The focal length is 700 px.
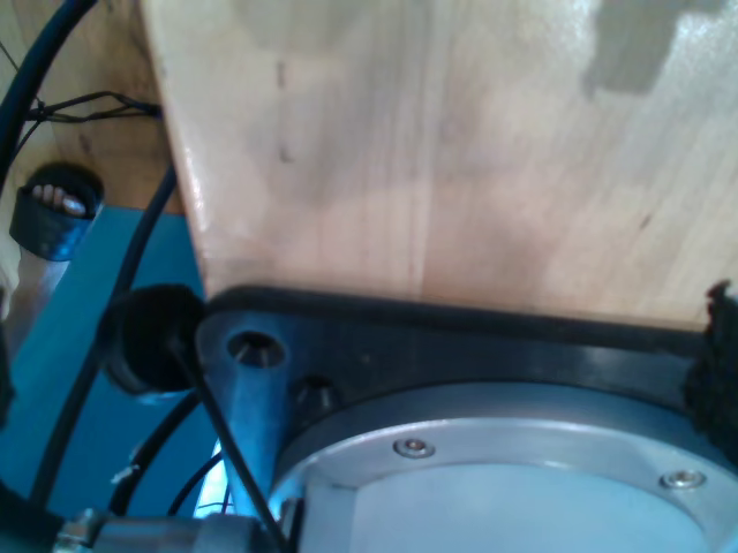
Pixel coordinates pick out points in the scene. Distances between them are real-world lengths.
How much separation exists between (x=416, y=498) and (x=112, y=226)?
1351 mm

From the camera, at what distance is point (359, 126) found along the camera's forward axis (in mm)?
110

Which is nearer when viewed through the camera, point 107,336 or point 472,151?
point 472,151

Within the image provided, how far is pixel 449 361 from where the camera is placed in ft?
0.458

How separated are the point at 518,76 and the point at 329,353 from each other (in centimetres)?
6.8

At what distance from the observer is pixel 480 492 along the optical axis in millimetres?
136

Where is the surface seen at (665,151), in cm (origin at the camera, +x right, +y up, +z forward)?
(4.5, 2.0, 10.7)

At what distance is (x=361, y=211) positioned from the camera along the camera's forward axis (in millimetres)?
122

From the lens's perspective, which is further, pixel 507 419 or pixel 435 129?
pixel 507 419

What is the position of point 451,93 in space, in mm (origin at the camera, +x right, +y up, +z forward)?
(13, 28, 104)

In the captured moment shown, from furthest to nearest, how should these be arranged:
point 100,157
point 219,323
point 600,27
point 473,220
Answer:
point 100,157 > point 219,323 > point 473,220 > point 600,27

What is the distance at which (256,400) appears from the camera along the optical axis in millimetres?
160

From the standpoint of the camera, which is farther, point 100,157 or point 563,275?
point 100,157

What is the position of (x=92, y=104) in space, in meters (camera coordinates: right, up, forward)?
(-0.473, 0.306, 1.226)

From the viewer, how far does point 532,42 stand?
0.097m

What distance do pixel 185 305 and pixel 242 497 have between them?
0.054 metres

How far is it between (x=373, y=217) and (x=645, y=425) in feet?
0.210

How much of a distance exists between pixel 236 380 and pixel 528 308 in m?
0.065

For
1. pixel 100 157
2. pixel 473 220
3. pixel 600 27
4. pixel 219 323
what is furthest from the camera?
pixel 100 157

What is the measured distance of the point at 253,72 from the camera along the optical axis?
0.347 feet

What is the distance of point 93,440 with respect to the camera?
1.057 m

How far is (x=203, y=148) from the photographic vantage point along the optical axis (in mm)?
117
